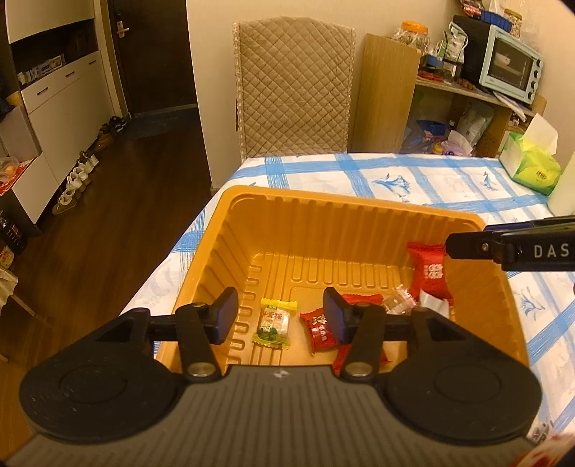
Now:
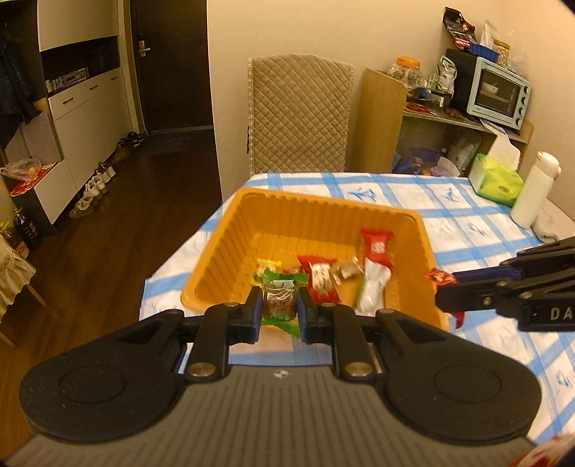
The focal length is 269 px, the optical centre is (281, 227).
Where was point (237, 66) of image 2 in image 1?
[220, 34]
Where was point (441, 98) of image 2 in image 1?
[453, 66]
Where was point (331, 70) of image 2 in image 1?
[331, 34]
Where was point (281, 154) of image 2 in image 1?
[275, 130]
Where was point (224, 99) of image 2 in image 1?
[208, 72]
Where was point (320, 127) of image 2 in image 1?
[319, 98]
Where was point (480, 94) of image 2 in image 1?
[493, 65]
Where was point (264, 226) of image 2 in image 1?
[266, 242]
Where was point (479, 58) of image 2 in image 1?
[492, 26]
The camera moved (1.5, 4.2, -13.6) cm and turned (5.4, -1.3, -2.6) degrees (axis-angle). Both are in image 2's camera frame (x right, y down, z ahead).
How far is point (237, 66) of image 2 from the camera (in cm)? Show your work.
Match in image 1: (220, 34)
Lens distortion: too large to triangulate
Depth ~ 105.7 cm
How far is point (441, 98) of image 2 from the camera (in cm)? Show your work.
Match in image 1: (453, 66)
Lens distortion: too large to triangulate
Depth ~ 90.4 cm
